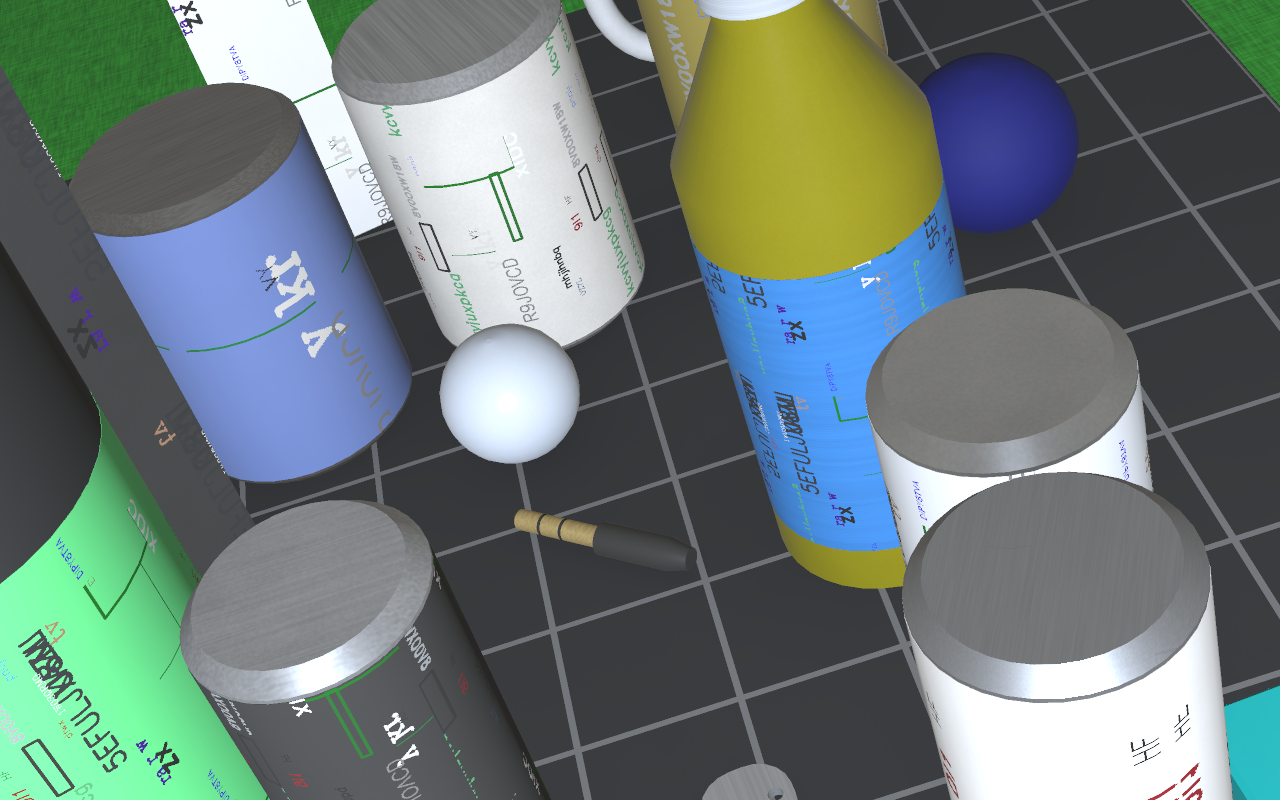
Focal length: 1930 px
- nearer the camera, the can at pixel (247,279) or the surface at (699,230): The surface at (699,230).
- the surface at (724,283) vs the ball at pixel (509,393) farther: The ball at pixel (509,393).
- the can at pixel (247,279) ↔ the ball at pixel (509,393) distance: 8.4 centimeters.
- farthest of the surface at (756,547) and the surface at (135,483): The surface at (756,547).
- camera range to the surface at (903,167): 44.3 centimeters.
- camera range to the surface at (732,701): 50.6 centimeters.
- range the surface at (699,230) to the surface at (756,547): 11.9 centimeters.
